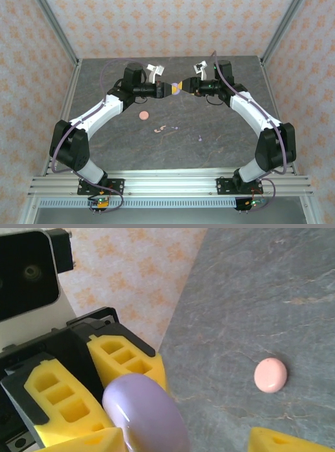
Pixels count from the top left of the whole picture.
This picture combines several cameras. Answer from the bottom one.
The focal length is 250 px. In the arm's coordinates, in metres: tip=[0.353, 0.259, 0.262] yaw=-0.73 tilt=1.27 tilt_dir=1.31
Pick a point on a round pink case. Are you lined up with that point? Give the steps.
Round pink case: pixel (270, 374)
Spot straight below the gripper: (187, 438)
Offset right in the image ≈ -0.115 m, after correcting for the viewing angle (in raw pixels, the point is right of the landing spot)
Offset up in the image ≈ 0.129 m
Image right, in the arm's axes = (cos(yaw), sin(yaw)) = (cos(-0.73), sin(-0.73)) = (0.745, -0.667)
Image up, in the arm's axes = (-sin(yaw), cos(yaw)) = (0.667, 0.745)
Move = offset right × image right + offset up × image up = -0.115 × (0.745, -0.667) + 0.129 × (0.667, 0.745) = (0.000, 0.173) m
Goal = tip + move = (0.353, 0.259) + (0.000, 0.173) = (0.353, 0.432) m
Distance to move = √(0.000² + 0.173²) = 0.173 m
Lined up (within 0.02 m)? 0.173 ≥ 0.02, so no
